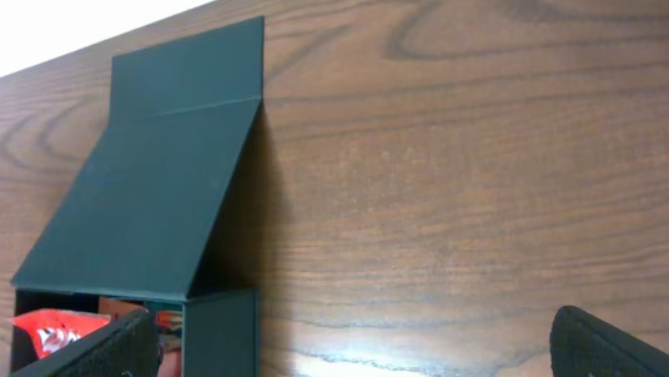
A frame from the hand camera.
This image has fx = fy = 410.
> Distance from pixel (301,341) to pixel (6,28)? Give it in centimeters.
about 49.0cm
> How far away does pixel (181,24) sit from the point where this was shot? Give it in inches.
about 16.4in
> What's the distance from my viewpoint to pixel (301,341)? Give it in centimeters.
about 32.2cm
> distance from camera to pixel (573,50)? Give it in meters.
about 0.257m
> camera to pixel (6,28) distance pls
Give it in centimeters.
about 47.6cm
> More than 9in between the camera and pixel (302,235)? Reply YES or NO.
YES
